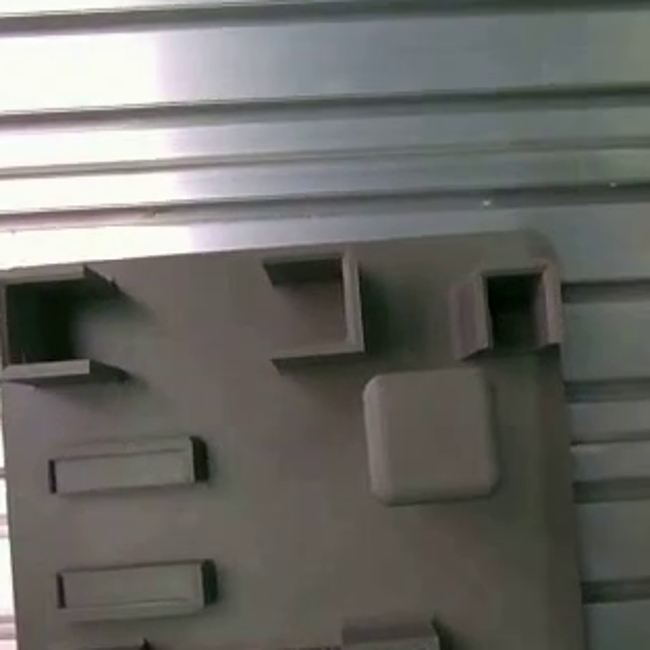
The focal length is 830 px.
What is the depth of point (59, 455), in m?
0.303
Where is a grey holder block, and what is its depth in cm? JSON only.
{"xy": [34, 300], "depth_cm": 29.9}
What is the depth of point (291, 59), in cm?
32.9
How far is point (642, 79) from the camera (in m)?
0.331
